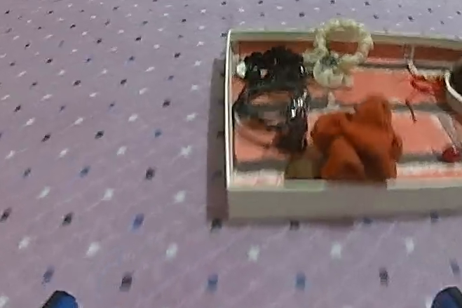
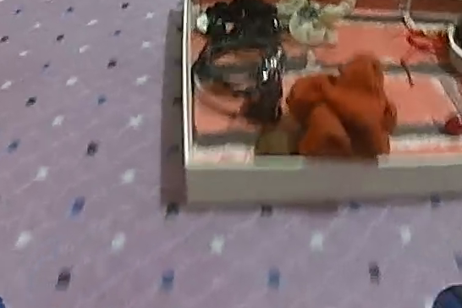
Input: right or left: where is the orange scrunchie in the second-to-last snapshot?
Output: Right
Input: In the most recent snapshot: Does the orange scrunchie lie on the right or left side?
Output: Right
